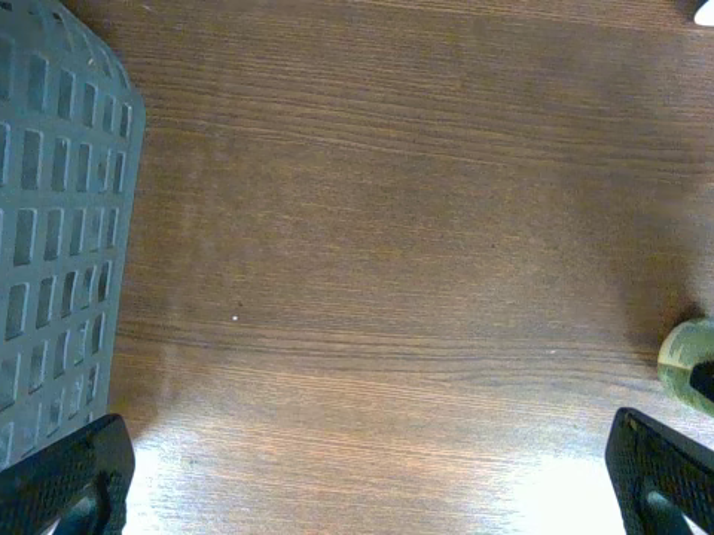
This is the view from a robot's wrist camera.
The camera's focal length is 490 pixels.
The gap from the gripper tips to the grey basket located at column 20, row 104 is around 225 millimetres.
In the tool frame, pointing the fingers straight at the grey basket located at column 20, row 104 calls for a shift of 158 millimetres to the left and 44 millimetres up.
